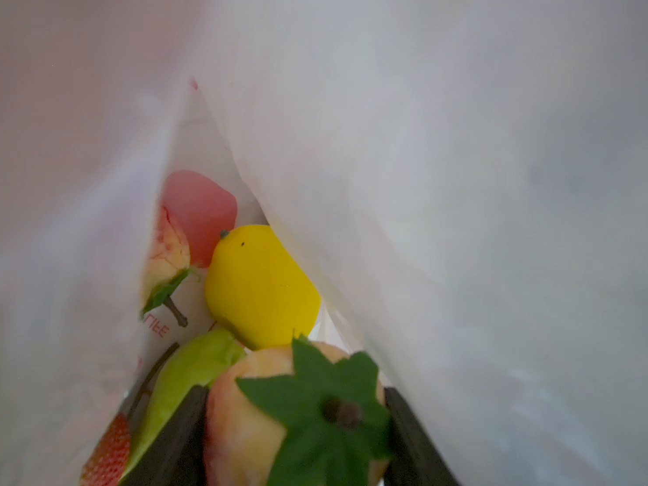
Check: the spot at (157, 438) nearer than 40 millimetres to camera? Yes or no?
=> No
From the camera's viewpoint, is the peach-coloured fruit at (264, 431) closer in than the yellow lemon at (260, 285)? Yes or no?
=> Yes
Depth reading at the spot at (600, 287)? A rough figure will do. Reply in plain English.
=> Looks like 223 millimetres.
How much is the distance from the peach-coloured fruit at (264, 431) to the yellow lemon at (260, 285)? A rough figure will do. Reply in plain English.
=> Best guess: 102 millimetres.
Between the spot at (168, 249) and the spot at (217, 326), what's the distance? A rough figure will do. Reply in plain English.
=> About 81 millimetres apart.
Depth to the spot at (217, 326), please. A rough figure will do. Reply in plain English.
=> Roughly 191 millimetres.
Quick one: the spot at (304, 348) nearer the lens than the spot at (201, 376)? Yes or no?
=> Yes
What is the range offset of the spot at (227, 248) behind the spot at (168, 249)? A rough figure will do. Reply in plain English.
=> 36 millimetres farther.
